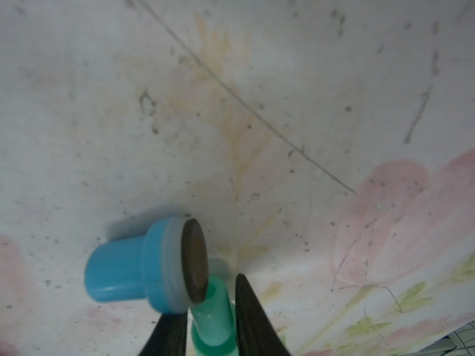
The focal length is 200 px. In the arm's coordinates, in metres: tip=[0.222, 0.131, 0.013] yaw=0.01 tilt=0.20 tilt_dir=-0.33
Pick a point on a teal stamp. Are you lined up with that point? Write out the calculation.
Teal stamp: pixel (213, 316)
Where the gripper would land: (211, 287)
Offset right in the image ≈ -0.002 m
Offset up in the image ≈ 0.004 m
Image right, in the arm's axes = (cos(yaw), sin(yaw)) = (cos(0.01), sin(0.01)) = (1.000, 0.010)
Image up, in the arm's axes = (-sin(yaw), cos(yaw)) = (-0.010, 1.000)
Move = offset right × image right + offset up × image up = -0.002 × (1.000, 0.010) + 0.004 × (-0.010, 1.000) = (-0.002, 0.004) m
Target = tip + move = (0.222, 0.131) + (-0.002, 0.004) = (0.220, 0.135) m
Length of the move = √((-0.002)² + 0.004²) = 0.004 m
Lined up (within 0.02 m)? 0.004 < 0.02, so yes
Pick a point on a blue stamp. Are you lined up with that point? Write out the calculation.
Blue stamp: pixel (143, 270)
Where the gripper would land: (211, 287)
Offset right in the image ≈ -0.023 m
Offset up in the image ≈ 0.042 m
Image right, in the arm's axes = (cos(yaw), sin(yaw)) = (cos(0.01), sin(0.01)) = (1.000, 0.010)
Image up, in the arm's axes = (-sin(yaw), cos(yaw)) = (-0.010, 1.000)
Move = offset right × image right + offset up × image up = -0.023 × (1.000, 0.010) + 0.042 × (-0.010, 1.000) = (-0.023, 0.042) m
Target = tip + move = (0.222, 0.131) + (-0.023, 0.042) = (0.199, 0.173) m
Length of the move = √((-0.023)² + 0.042²) = 0.048 m
Lined up (within 0.02 m)? 0.048 ≥ 0.02, so no
